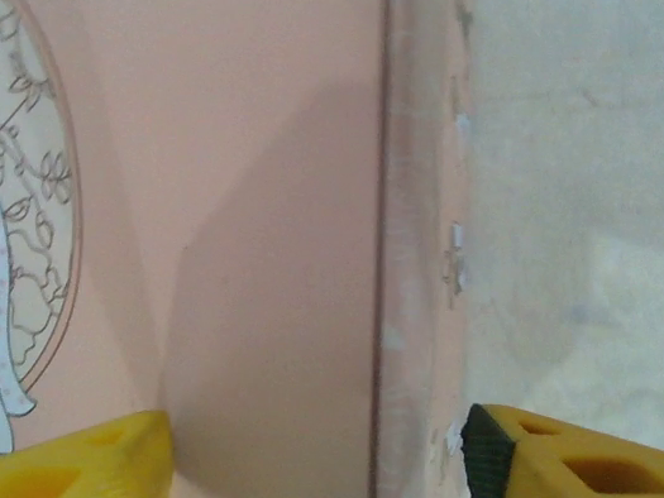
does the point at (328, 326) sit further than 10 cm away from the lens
no
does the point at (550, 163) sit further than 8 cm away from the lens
yes
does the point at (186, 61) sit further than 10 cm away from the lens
no
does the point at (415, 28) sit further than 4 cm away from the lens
yes
